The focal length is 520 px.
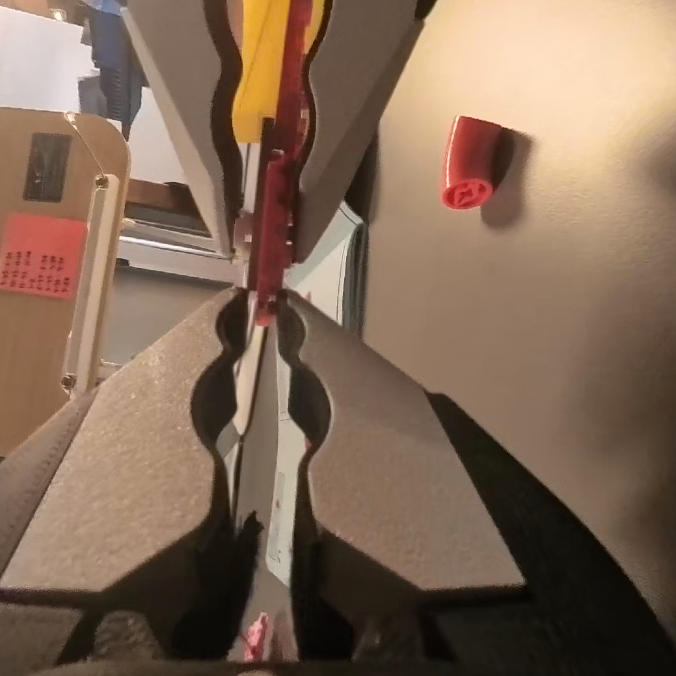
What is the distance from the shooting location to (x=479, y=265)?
18.0 cm

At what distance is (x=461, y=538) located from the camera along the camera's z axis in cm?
7.3

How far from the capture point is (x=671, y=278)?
0.118m

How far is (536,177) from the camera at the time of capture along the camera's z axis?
0.161 metres

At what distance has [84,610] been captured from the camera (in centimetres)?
5.8

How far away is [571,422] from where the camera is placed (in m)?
0.135

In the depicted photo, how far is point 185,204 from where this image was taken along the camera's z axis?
298.9 cm

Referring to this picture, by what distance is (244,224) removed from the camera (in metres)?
0.142
